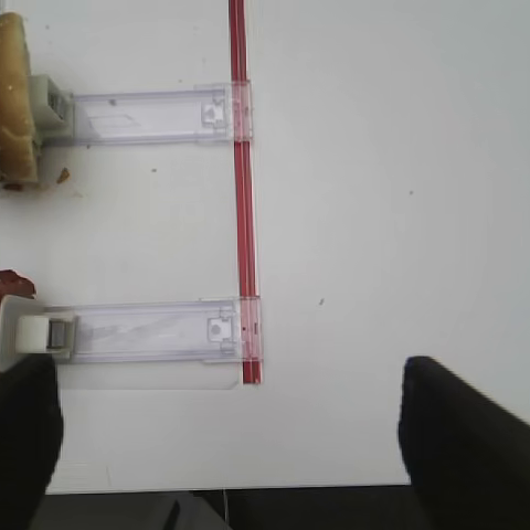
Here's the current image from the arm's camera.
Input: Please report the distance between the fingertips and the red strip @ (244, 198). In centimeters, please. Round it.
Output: 23
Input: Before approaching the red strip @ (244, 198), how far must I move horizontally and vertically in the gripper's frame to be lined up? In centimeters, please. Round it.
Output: right by 1, down by 2
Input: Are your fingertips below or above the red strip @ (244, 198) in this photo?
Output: below
